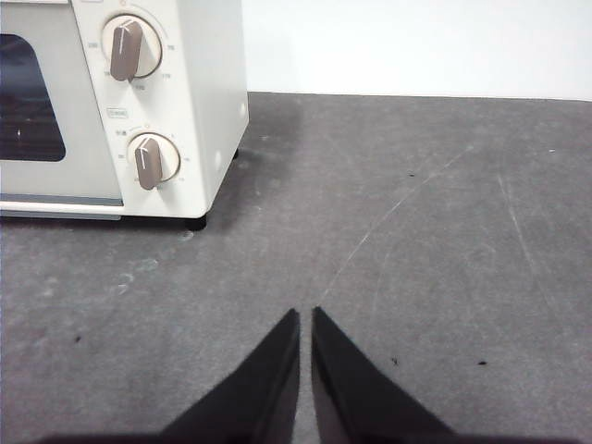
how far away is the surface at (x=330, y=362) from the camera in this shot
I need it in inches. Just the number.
3.5
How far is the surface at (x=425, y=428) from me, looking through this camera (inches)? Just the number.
2.6
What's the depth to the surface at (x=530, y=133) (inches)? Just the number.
22.3
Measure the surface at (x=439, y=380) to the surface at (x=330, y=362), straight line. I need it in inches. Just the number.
7.2
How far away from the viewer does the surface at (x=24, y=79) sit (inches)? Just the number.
10.8
